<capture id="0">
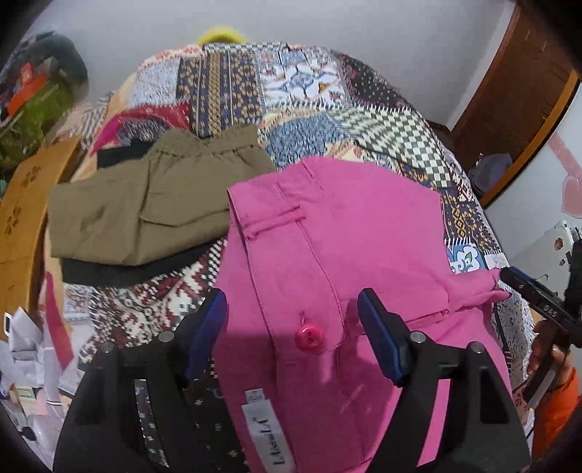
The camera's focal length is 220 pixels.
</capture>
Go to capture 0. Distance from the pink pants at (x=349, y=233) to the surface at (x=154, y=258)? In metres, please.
The 3D distance between the surface at (x=154, y=258) and the pink pants at (x=349, y=233) comes to 0.203 metres.
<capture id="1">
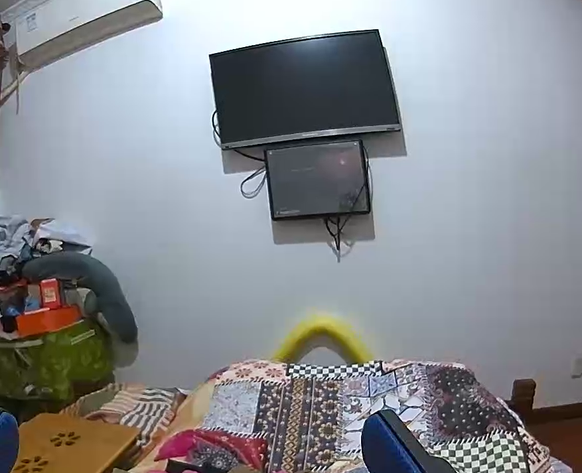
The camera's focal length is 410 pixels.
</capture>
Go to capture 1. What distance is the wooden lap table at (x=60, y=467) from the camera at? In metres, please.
Relative to the camera, the wooden lap table at (x=60, y=467) sits at a depth of 0.657 metres.
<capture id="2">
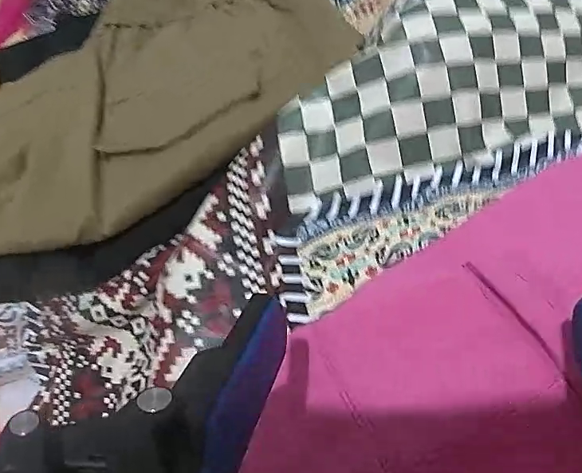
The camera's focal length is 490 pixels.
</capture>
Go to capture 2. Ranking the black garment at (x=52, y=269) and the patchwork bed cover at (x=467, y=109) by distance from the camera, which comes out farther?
Comparing the patchwork bed cover at (x=467, y=109) and the black garment at (x=52, y=269), the more distant object is the black garment.
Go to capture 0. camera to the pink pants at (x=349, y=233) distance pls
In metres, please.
The camera is separated from the pink pants at (x=349, y=233) by 0.162 metres.
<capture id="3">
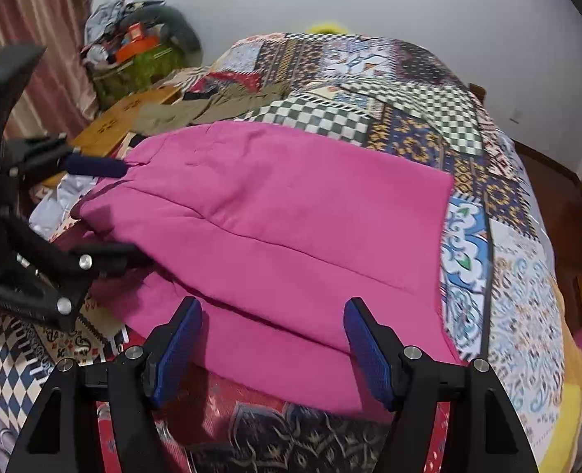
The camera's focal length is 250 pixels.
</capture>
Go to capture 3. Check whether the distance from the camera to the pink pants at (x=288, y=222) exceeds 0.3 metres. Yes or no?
no
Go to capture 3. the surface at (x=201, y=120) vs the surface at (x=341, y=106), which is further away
In terms of distance to the camera, between the surface at (x=201, y=120) and the surface at (x=341, y=106) the larger belongs to the surface at (x=201, y=120).
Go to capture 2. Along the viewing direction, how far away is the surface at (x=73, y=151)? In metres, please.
The surface at (x=73, y=151) is at a depth of 0.305 metres.
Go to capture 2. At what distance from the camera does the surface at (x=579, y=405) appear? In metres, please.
The distance from the camera to the surface at (x=579, y=405) comes out to 0.113 metres.
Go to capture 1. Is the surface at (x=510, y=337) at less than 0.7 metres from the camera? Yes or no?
no
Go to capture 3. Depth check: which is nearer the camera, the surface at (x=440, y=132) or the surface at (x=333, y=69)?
Measured from the camera, the closer of the surface at (x=440, y=132) and the surface at (x=333, y=69) is the surface at (x=440, y=132).
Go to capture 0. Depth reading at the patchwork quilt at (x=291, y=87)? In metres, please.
Seen from the camera, the patchwork quilt at (x=291, y=87) lies at a depth of 0.403 metres.
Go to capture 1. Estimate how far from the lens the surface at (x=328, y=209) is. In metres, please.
The z-distance from the camera to the surface at (x=328, y=209) is 1.591 metres.
